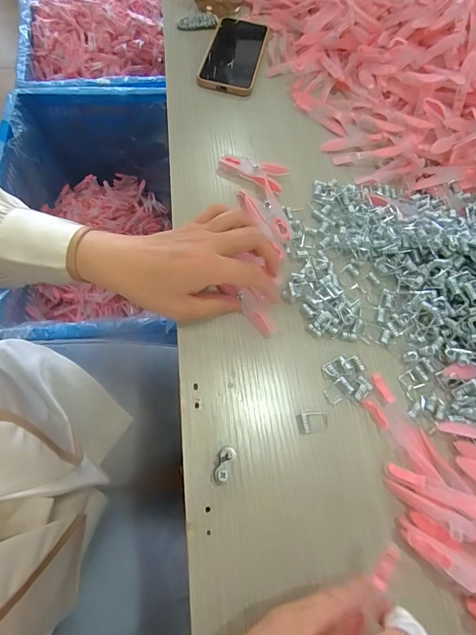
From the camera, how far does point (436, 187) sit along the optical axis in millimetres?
412

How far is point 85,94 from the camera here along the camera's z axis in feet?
2.720

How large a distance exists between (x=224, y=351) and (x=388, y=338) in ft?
0.489

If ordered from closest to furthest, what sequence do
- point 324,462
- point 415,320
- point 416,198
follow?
point 324,462
point 415,320
point 416,198

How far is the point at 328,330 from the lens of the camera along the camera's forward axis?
348mm

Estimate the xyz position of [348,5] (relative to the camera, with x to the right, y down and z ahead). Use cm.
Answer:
(14.9, -41.9, 44.0)

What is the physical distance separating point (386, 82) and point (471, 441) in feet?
1.341

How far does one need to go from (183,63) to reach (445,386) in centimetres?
47.6

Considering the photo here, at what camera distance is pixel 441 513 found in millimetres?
307

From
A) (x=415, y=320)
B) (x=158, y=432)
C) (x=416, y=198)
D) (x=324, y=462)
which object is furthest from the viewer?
(x=158, y=432)

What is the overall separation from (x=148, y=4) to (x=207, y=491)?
52.16 inches

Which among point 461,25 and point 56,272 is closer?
point 56,272

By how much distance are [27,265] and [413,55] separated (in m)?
0.537

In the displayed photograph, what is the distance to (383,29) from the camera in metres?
0.463

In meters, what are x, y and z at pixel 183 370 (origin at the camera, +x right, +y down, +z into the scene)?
(-0.049, 0.041, 0.322)

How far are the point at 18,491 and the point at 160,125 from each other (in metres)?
0.946

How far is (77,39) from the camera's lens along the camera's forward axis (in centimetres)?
88.0

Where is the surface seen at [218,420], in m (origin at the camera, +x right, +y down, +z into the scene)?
(-0.019, 0.077, 0.315)

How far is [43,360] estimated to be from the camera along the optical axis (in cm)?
45.9

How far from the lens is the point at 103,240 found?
30.1 cm

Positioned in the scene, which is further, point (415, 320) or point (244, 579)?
point (415, 320)

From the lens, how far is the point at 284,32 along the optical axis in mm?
492

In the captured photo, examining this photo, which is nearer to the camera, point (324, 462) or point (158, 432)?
point (324, 462)
